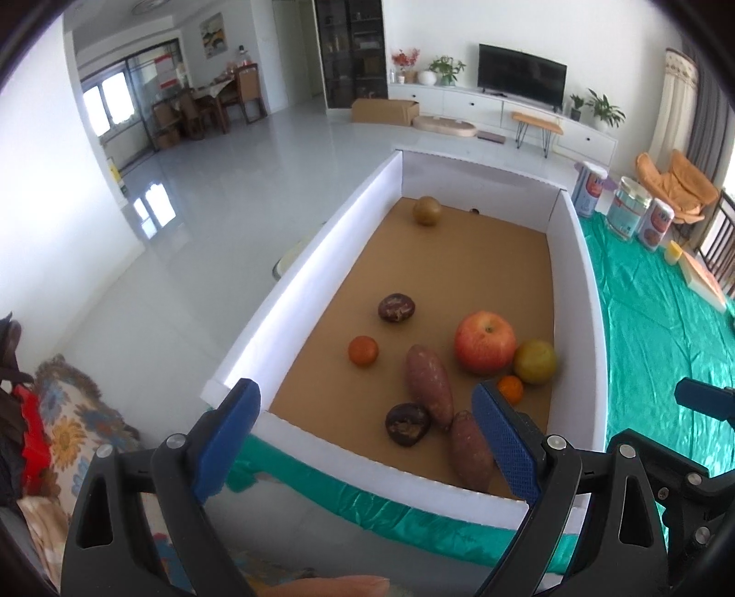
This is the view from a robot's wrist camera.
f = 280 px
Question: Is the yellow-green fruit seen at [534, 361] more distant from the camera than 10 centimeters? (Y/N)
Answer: Y

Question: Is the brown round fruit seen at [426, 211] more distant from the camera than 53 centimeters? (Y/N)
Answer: N

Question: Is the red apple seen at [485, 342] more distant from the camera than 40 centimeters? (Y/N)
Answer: N

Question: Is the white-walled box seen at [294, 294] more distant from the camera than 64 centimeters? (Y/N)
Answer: N

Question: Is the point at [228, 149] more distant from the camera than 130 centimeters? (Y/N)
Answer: Y

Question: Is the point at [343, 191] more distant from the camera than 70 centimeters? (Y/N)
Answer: Y

